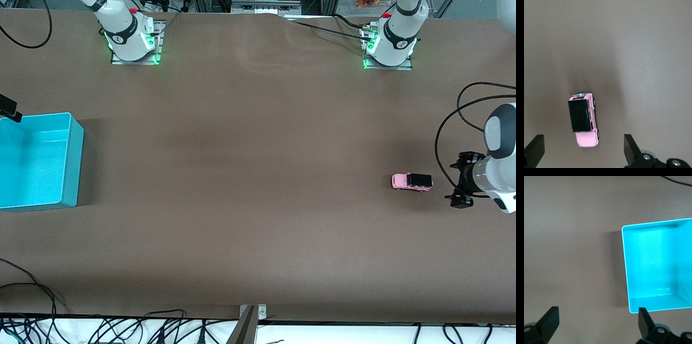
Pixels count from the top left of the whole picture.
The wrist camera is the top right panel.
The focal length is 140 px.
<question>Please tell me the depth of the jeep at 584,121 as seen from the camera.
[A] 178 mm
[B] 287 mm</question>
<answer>[B]</answer>
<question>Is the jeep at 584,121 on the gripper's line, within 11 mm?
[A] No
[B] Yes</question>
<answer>[A]</answer>
